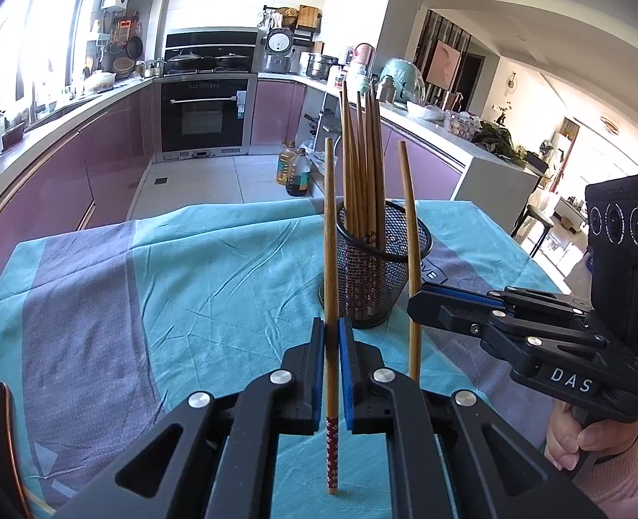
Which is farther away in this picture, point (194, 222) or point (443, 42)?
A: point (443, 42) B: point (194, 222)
A
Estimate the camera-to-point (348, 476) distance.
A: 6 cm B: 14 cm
B
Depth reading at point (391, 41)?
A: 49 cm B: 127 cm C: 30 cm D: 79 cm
B
